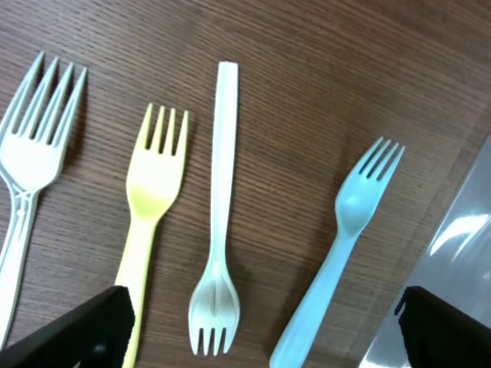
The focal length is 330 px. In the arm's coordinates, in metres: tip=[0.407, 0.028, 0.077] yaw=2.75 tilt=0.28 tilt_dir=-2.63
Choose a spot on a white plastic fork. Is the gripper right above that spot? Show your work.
White plastic fork: at (213, 316)
Where the gripper would land: (239, 208)
Offset right in the image ≈ -0.016 m
Offset up in the image ≈ -0.058 m
Image right, in the arm's axes = (cos(yaw), sin(yaw)) = (cos(2.75), sin(2.75)) = (-0.924, 0.382)
Image up, in the arm's axes = (-sin(yaw), cos(yaw)) = (-0.382, -0.924)
Move = offset right · image right + offset up · image up = -0.016 · (-0.924, 0.382) + (-0.058) · (-0.382, -0.924) = (0.037, 0.047) m
Goal = tip + move = (0.407, 0.028) + (0.037, 0.047) = (0.444, 0.075) m
Length of the move = √(0.037² + 0.047²) = 0.060 m
Lined up (within 0.02 m)? 0.060 ≥ 0.02, so no
